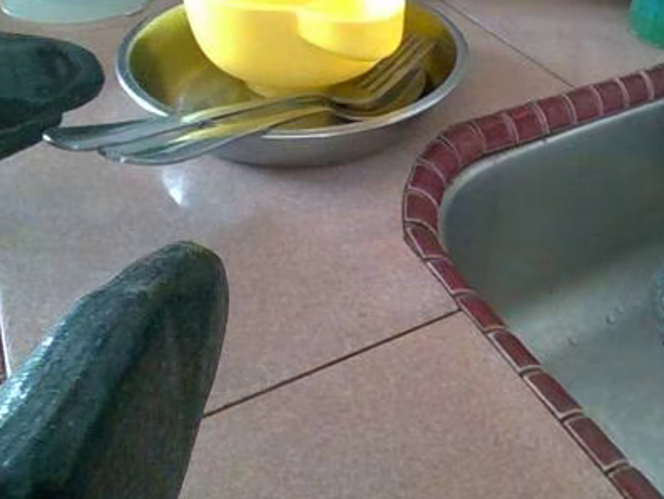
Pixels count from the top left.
Input: The spot at 450,397 — depth?
Output: 20.3 cm
Input: The spot at 612,402 — depth?
Output: 37.9 cm
Input: The spot at 164,235 — depth?
Output: 26.4 cm
Input: The spot at 124,114 — depth?
Output: 32.8 cm
Input: The spot at 510,169 — depth?
Output: 32.5 cm
